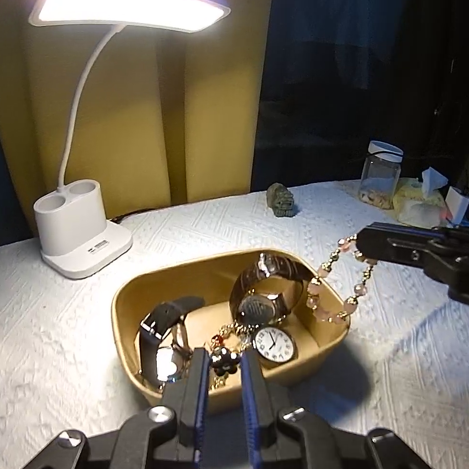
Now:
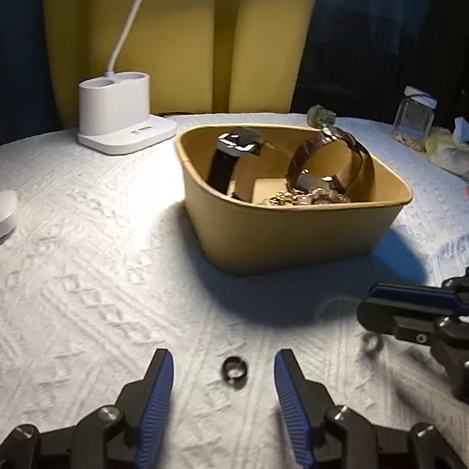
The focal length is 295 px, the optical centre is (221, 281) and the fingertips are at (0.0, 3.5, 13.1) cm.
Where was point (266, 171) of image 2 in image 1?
[211, 298]
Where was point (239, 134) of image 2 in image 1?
[157, 320]
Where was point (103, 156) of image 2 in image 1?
[64, 280]
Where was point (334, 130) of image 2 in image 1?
[269, 261]
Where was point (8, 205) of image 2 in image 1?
out of view
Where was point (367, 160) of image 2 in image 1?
[308, 288]
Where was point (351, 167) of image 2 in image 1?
[294, 290]
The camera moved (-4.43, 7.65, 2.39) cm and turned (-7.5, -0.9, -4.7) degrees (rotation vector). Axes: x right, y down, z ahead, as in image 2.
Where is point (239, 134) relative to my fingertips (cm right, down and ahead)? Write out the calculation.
In image 1: (157, 320)
Lens distortion: too large to triangulate
Estimated depth ≈ 14.6 cm
Right of the camera ≈ 1.0 cm
Down from the camera ≈ -8.0 cm
Offset = (right, down, depth) − fingertips = (1.0, -8.0, 14.6) − (0.0, 3.5, 13.1) = (1.0, -11.5, 1.5) cm
Is that point where the fingertips would close? no
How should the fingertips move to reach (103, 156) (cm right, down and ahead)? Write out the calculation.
In image 1: (64, 280)
Lens distortion: too large to triangulate
Estimated depth ≈ 26.9 cm
Right of the camera ≈ -12.3 cm
Down from the camera ≈ -12.9 cm
Offset = (right, down, depth) − fingertips = (-12.3, -12.9, 26.9) − (0.0, 3.5, 13.1) = (-12.3, -16.4, 13.8) cm
Is that point where the fingertips would close? no
